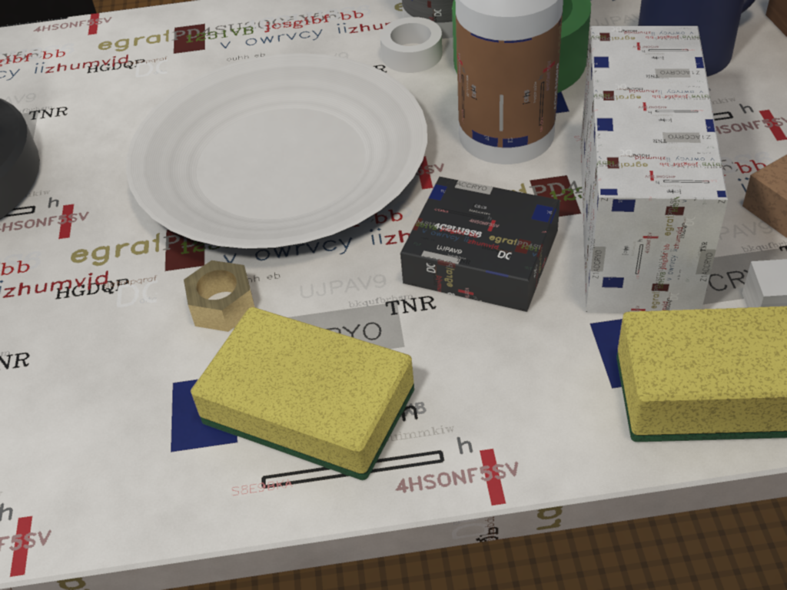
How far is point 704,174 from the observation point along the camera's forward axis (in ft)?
1.78

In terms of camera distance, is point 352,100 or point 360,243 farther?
point 352,100

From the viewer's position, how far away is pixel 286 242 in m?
0.63

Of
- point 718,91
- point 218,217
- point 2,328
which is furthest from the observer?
point 718,91

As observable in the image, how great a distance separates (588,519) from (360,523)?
0.402 ft

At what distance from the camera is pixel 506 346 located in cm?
59.4

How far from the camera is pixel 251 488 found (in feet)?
1.77

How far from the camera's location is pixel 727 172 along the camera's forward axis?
0.68 m

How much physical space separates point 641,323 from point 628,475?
8.3cm

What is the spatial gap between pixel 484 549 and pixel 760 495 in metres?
0.90

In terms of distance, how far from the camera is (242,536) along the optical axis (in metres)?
0.52

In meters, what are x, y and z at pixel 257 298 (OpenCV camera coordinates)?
(-0.086, 0.002, 0.634)

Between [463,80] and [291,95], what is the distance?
15.3 cm

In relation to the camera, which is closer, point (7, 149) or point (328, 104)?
point (7, 149)

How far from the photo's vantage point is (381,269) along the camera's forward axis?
0.64 meters

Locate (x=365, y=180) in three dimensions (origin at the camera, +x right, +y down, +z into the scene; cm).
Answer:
(-1.9, -7.9, 69.2)

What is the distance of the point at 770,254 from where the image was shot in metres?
0.63
